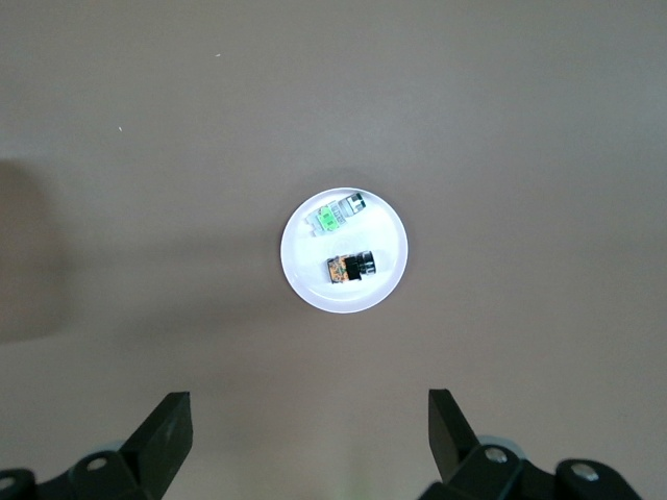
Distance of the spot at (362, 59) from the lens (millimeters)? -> 558 millimeters or so.
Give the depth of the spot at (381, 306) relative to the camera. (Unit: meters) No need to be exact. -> About 0.62 meters.
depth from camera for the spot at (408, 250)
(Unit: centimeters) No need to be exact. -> About 61 centimeters from the camera.
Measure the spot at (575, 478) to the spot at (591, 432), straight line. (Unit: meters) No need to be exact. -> About 0.75 meters, straight-line.
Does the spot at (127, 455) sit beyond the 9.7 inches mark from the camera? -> nope
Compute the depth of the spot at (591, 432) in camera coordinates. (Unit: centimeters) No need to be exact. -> Estimated at 69 centimeters.
